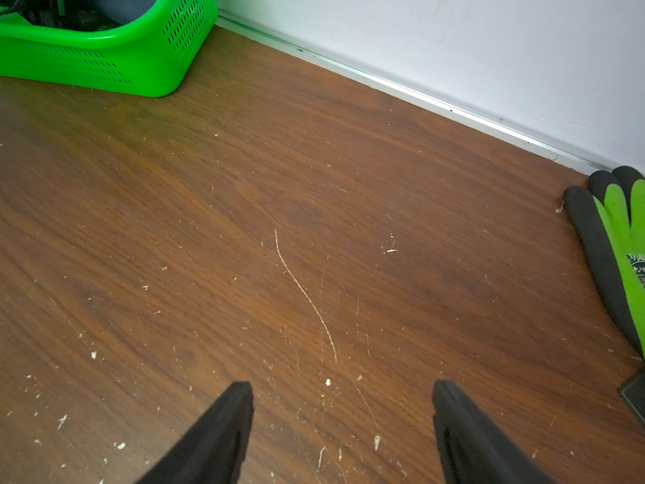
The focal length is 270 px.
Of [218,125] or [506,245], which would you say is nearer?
[506,245]

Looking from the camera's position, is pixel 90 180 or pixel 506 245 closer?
pixel 506 245

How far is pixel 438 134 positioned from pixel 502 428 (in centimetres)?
30.3

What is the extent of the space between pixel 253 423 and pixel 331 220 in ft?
0.637

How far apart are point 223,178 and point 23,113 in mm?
317

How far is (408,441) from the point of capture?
222 mm

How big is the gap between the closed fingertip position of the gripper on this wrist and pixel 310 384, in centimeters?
16.1

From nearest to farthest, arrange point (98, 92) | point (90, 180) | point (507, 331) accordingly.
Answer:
point (507, 331) → point (90, 180) → point (98, 92)

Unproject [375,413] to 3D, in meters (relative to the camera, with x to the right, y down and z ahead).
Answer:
(0.046, 0.136, 0.230)

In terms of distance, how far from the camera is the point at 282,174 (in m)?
0.333

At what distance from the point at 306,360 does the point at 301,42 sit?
43.0 cm

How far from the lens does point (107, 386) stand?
245mm

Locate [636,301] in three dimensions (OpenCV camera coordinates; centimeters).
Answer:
(28.6, 5.0, 24.4)

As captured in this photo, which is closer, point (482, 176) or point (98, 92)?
point (482, 176)

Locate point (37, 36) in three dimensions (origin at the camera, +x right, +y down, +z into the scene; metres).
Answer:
(-0.316, -0.212, 0.304)

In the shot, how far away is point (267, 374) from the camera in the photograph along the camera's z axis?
0.244m

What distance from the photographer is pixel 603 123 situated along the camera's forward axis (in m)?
0.307

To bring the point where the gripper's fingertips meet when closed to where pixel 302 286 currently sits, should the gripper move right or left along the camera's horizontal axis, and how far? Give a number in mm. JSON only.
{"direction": "left", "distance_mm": 26}

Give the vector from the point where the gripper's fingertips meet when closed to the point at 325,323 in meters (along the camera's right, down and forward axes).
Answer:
(-0.003, 0.022, 0.166)

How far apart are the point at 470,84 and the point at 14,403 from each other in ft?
1.883

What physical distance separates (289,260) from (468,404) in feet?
0.736

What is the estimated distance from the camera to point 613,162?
330mm

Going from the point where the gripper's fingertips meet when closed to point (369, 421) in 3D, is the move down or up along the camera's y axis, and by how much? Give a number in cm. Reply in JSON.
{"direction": "down", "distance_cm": 9.0}

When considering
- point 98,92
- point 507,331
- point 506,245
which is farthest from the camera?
point 98,92

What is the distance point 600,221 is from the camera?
10.76 inches

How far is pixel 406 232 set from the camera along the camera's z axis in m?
0.298

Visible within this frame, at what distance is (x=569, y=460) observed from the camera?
0.707 feet
